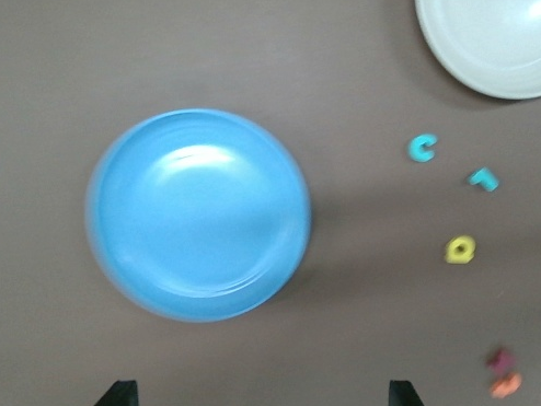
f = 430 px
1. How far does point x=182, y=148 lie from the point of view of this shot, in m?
Point x=182, y=148 sits about 0.396 metres away.
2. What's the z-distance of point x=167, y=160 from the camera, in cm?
Somewhere near 39.7 centimetres.
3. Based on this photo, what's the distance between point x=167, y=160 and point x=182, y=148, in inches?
That's roughly 0.7 inches.
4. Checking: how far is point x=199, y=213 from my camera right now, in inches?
16.0 inches, roughly.
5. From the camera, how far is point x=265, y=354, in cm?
43.5 centimetres.
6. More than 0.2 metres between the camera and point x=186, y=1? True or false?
true
